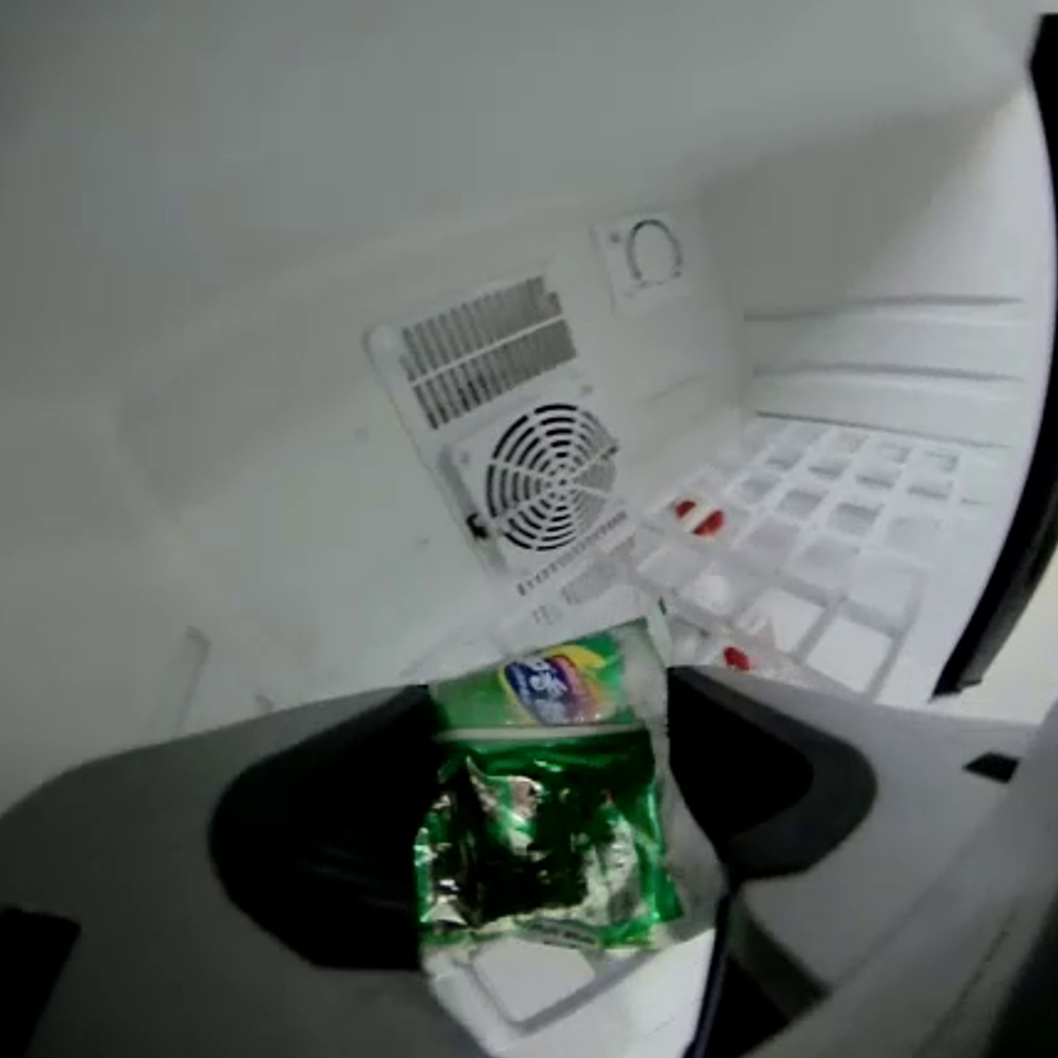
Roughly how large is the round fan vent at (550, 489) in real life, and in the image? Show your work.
Physical size ≈ 7.6 cm
Edges: (550, 404), (550, 550)
Size in the image = 550 - 404 = 146 px
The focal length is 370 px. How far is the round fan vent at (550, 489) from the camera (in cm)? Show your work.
Distance = focal length × physical size / size in the image = 370 × 7.6 / 146 = 19.3 cm
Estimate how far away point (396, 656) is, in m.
0.168
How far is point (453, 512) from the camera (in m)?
0.170
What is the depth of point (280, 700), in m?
0.129
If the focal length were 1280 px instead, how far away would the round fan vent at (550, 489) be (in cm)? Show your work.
Distance = focal length × physical size / size in the image = 1280 × 7.6 / 146 = 66.6 cm
